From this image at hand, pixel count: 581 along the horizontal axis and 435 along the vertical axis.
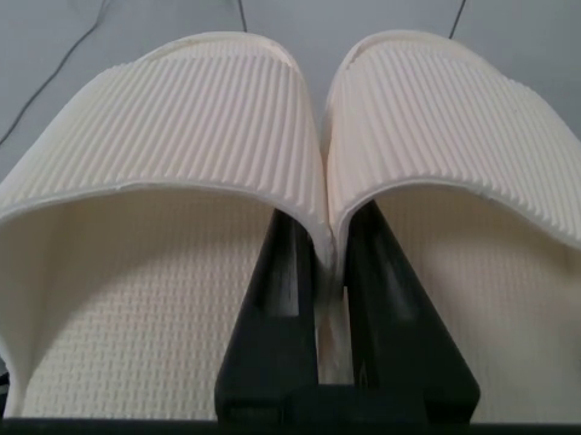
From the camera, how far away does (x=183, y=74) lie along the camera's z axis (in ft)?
0.416

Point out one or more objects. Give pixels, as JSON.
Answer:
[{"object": "white slippers", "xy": [196, 133]}]

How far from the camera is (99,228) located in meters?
0.128

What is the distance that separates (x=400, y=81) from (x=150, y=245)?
3.74 inches

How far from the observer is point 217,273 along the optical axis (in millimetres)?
122

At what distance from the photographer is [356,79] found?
0.439 ft

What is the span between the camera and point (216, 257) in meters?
0.126

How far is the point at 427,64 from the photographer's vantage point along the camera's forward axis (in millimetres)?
132

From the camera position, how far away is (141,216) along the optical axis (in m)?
0.134

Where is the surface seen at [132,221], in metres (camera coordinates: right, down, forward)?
(-0.053, 0.001, 0.133)

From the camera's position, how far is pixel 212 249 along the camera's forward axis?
12.8 centimetres

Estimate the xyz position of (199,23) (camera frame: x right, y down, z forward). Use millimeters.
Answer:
(-93, -199, 404)
